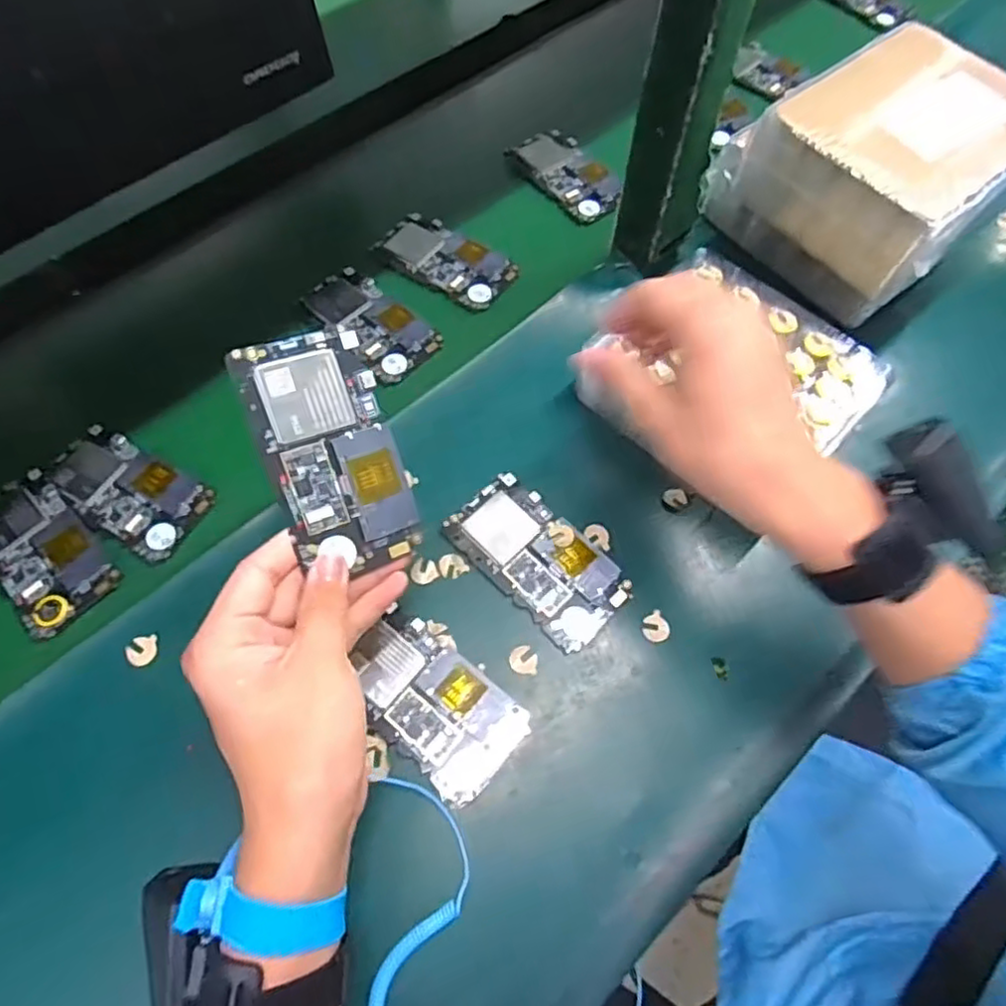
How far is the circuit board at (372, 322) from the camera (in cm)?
56.0
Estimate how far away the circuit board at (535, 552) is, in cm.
46.0
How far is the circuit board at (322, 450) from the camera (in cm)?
34.9
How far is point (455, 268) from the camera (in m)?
0.59
